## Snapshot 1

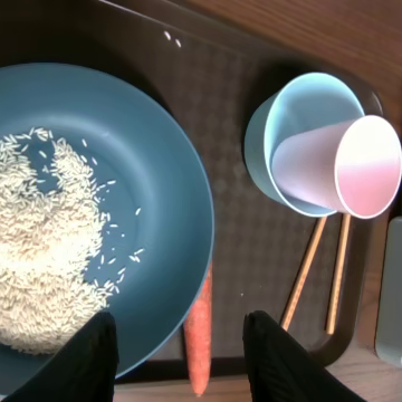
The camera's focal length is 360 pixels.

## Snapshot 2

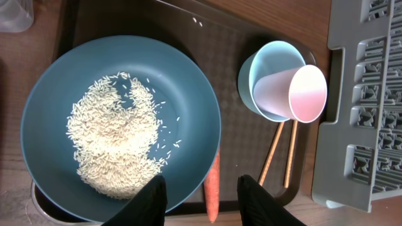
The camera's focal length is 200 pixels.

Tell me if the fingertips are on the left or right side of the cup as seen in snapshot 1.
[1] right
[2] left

[2] left

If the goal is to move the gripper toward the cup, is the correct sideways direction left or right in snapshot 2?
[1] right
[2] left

[1] right

